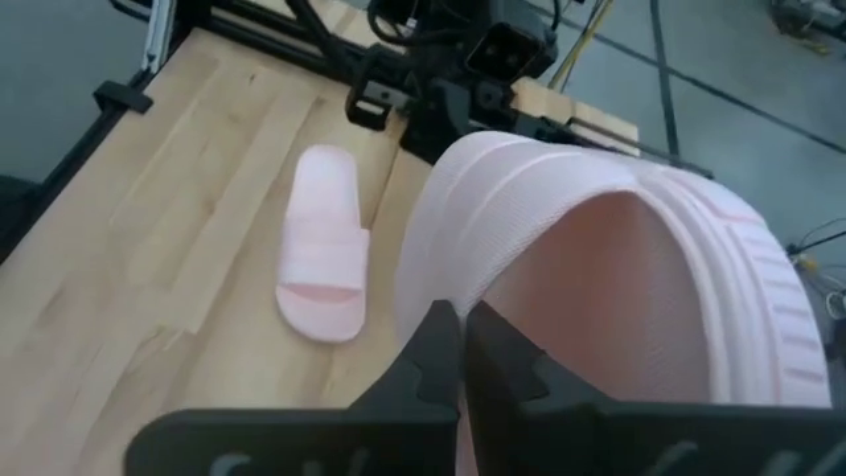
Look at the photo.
> How much jaw opening does the pale pink slide at (321,284) require?
[A] 6.6 centimeters
[B] 9.5 centimeters
B
> What's the depth to the pale pink slide at (321,284)?
[A] 79.4 centimeters
[B] 46.4 centimeters
B
